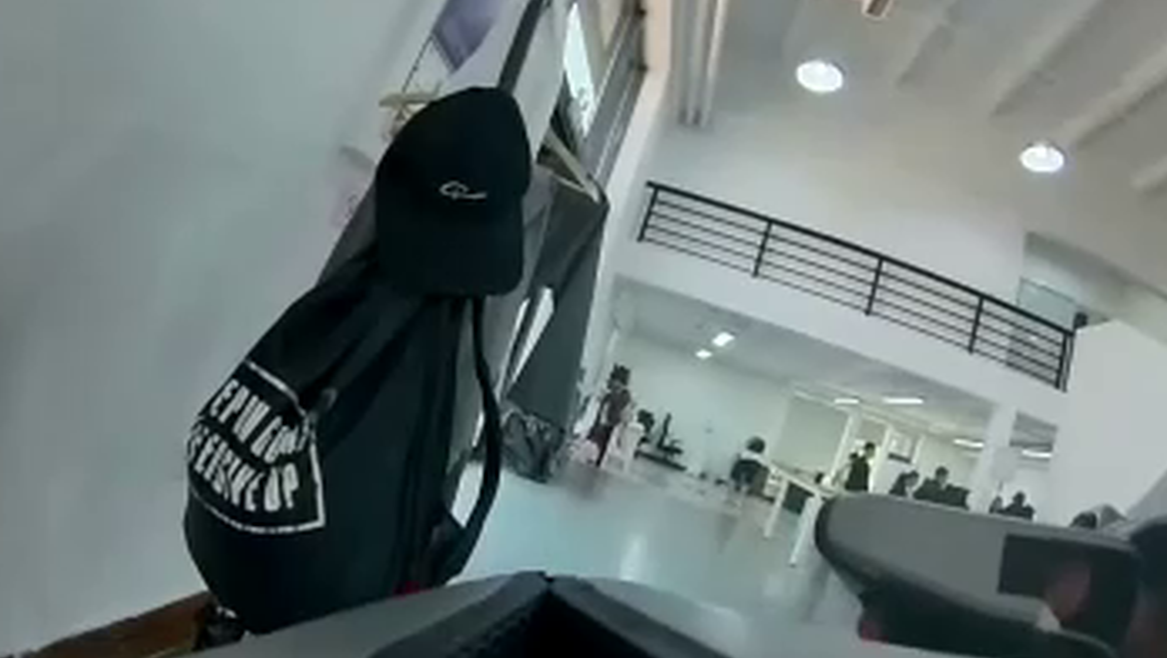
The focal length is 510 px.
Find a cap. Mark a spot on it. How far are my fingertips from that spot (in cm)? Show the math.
Where the fingertips would meet: at (577, 563), depth ≈ 11.0 cm
Cap: at (454, 176), depth ≈ 51.3 cm
Ahead = object depth - fingertip depth = 51.3 - 11.0 = 40.3 cm
Right of the fingertips ≈ -10.0 cm
Down from the fingertips ≈ -21.4 cm
Total distance = √(ahead² + right² + down²) = √(40.3² + (-10.0)² + (-21.4)²) = 46.7 cm
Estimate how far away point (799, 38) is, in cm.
568.1
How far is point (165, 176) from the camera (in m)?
0.730
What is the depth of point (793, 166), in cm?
631.0
